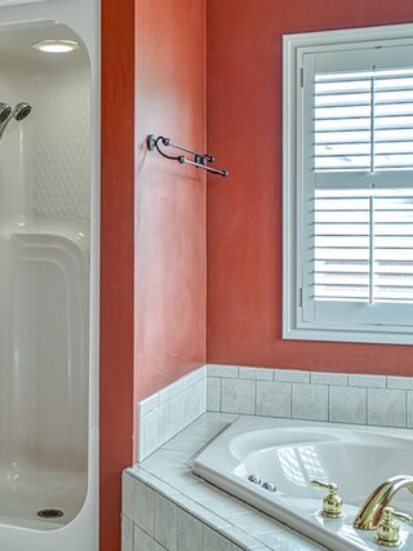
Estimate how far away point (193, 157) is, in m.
2.771
